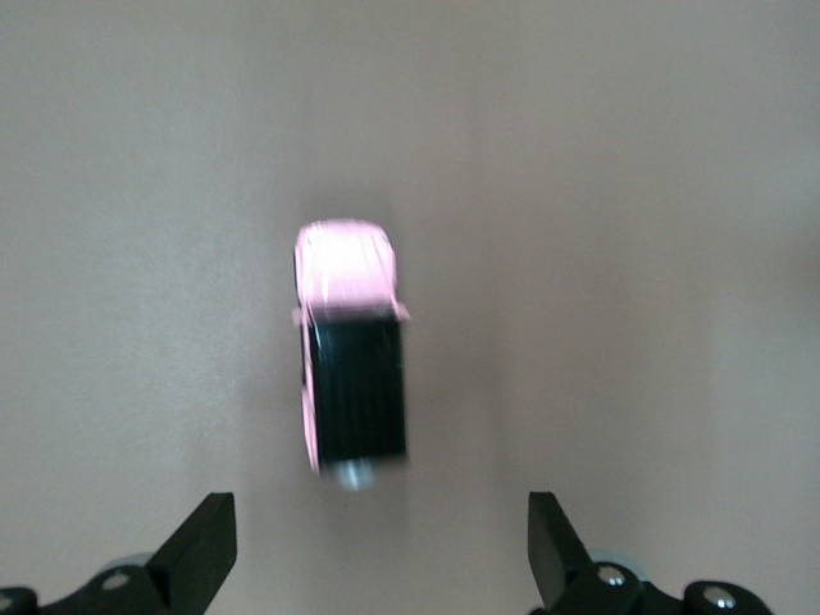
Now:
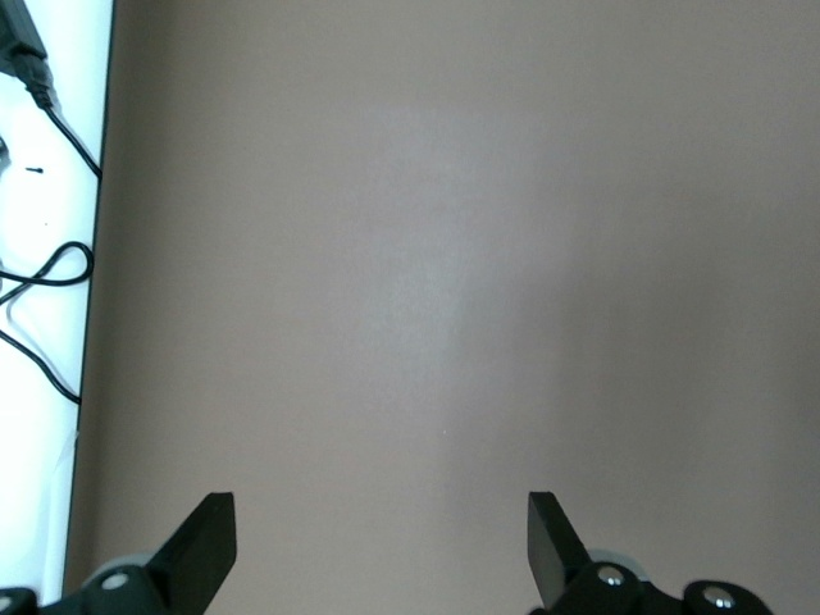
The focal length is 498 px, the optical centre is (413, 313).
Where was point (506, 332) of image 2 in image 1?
[224, 377]
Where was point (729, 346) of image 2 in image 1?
[523, 350]
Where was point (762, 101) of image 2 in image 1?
[514, 47]
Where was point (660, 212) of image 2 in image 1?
[419, 182]
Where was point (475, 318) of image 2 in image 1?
[169, 362]
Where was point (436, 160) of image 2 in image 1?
[66, 109]
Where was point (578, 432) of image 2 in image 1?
[353, 506]
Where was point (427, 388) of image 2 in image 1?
[96, 494]
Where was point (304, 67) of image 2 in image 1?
out of view
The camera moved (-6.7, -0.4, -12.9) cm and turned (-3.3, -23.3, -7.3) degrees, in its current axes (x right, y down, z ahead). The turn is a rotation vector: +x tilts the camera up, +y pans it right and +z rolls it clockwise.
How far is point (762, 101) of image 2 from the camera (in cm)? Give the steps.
Same point in image 1: (514, 47)
Lens distortion: small
Without the rotation = (514, 47) rotated by (3.3, 23.3, 7.3) degrees = (816, -21)
Disparity in y = -21 - 101 = -122 px
Pixels from centre = -21 - 313 = -334 px
Depth = (focal length · move down - pixels from centre · move ahead) / disparity = (498 · (-0.4) - (-334) · (-12.9)) / (-122) = (-199.2 - 4308.6) / (-122) = -4507.8 / (-122) = 36.9 cm
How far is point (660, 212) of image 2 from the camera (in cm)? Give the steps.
Same point in image 1: (419, 182)
Lens distortion: small
Without the rotation = (419, 182) rotated by (3.3, 23.3, 7.3) degrees = (658, 151)
Disparity in y = 151 - 212 = -61 px
Pixels from centre = 151 - 313 = -162 px
Depth = (focal length · move down - pixels from centre · move ahead) / disparity = (498 · (-0.4) - (-162) · (-12.9)) / (-61) = (-199.2 - 2089.8) / (-61) = -2289 / (-61) = 37.5 cm
